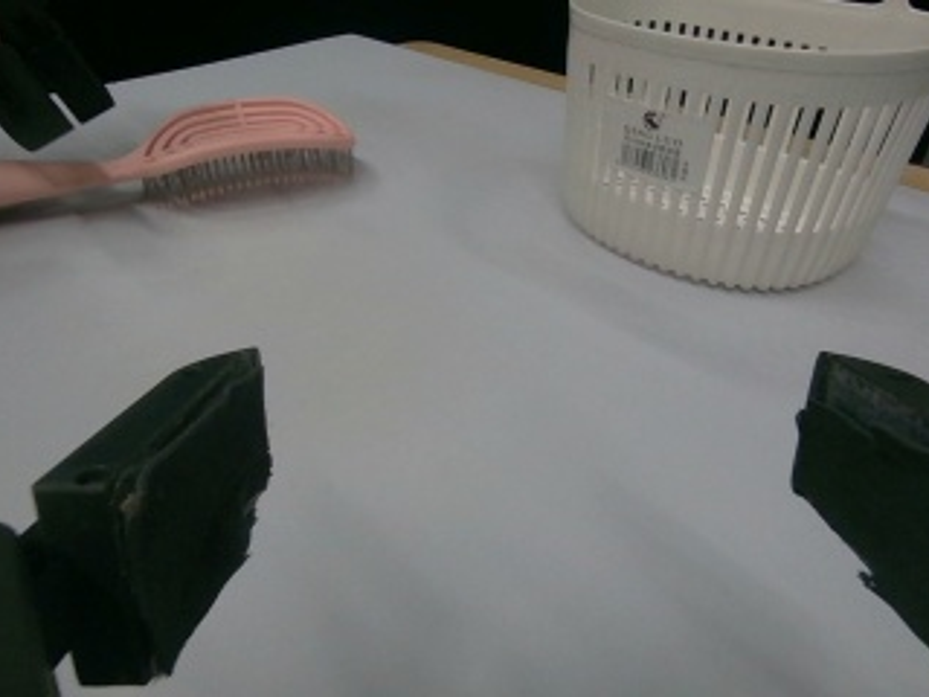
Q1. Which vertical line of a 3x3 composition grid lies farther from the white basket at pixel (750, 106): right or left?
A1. left

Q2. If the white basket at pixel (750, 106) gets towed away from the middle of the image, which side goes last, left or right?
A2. left

